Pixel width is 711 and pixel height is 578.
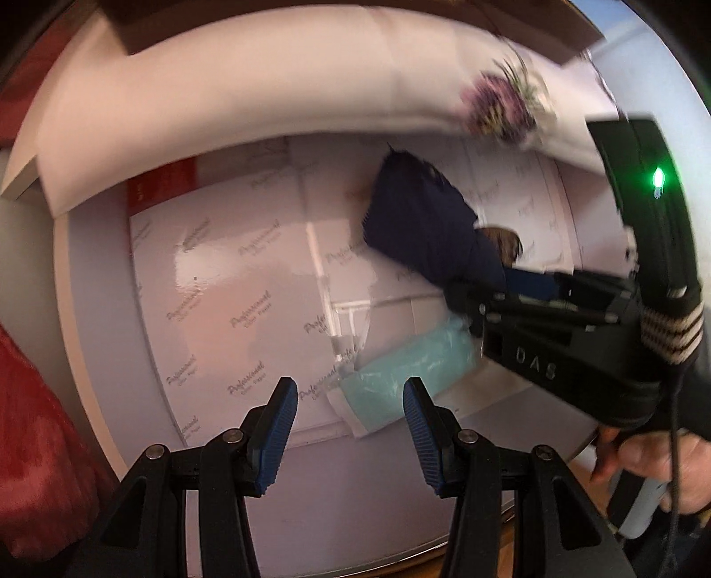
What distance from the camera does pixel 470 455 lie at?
62 millimetres

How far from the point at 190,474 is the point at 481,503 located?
0.074 meters

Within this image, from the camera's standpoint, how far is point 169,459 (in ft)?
0.189

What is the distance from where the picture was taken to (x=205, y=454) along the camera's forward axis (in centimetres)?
6.1

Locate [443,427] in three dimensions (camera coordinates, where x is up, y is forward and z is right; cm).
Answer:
(-3.8, 7.6, 2.9)

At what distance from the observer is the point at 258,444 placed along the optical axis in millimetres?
70

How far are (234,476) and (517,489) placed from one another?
3.10 inches

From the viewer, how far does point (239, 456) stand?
0.216ft

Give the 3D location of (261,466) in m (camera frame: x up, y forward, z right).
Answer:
(-0.045, 0.065, -0.025)

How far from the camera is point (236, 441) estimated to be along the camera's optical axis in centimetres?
7.0

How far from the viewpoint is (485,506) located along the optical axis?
0.043 meters

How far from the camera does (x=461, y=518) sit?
0.041 meters

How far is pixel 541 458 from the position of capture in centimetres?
5.5

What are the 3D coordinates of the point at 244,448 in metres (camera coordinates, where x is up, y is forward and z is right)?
(-0.042, 0.069, -0.031)
